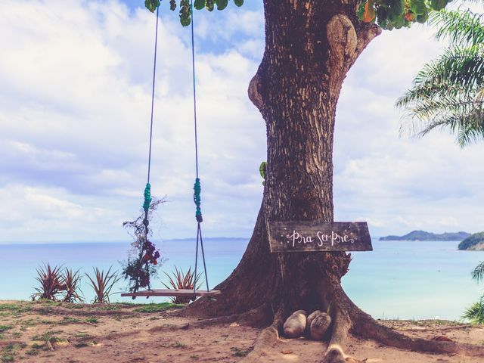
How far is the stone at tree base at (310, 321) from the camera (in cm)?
481.6
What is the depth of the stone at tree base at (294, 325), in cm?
475.0
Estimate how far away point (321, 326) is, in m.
4.664
